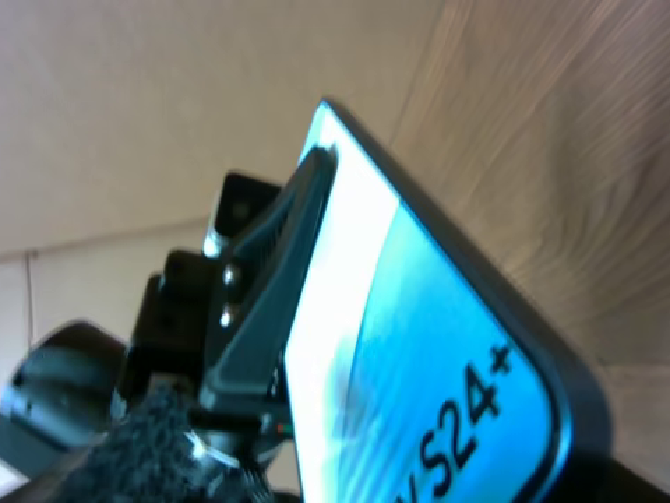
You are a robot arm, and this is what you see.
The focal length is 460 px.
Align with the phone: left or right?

right

